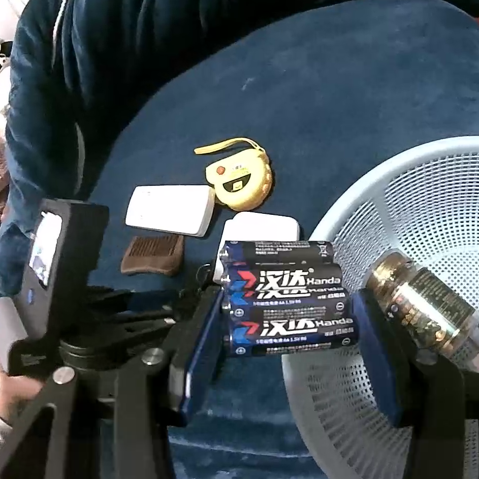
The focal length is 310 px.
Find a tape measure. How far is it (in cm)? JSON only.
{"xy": [240, 179], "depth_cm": 32.9}
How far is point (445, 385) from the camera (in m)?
0.06
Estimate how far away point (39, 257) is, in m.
0.14
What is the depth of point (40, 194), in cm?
37.7
